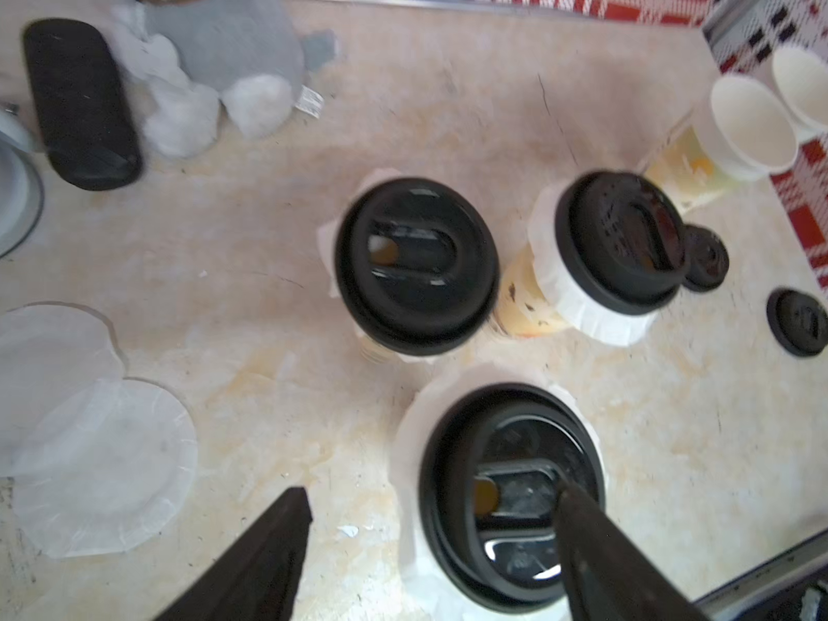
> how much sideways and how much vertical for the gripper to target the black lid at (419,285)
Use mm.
Left by 5 millimetres / up by 22 millimetres.
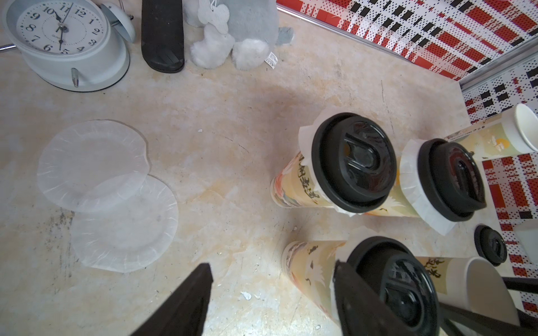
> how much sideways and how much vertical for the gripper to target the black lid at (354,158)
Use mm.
Right by 71 millimetres / up by 20 millimetres.
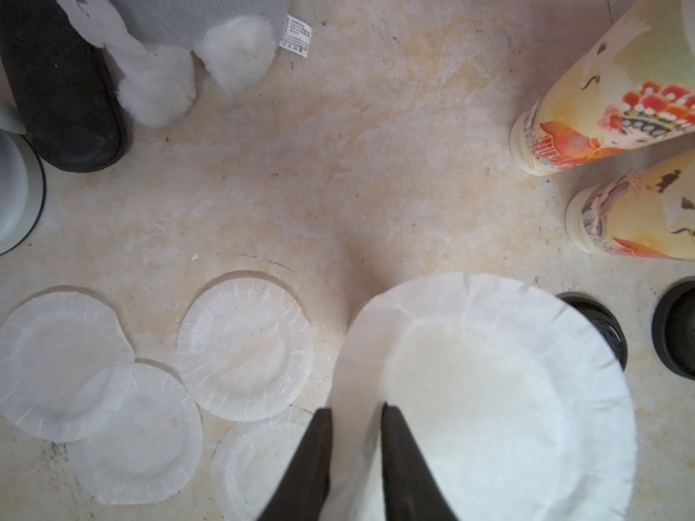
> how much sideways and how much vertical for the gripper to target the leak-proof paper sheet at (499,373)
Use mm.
Right by 50 millimetres / up by 8 millimetres.
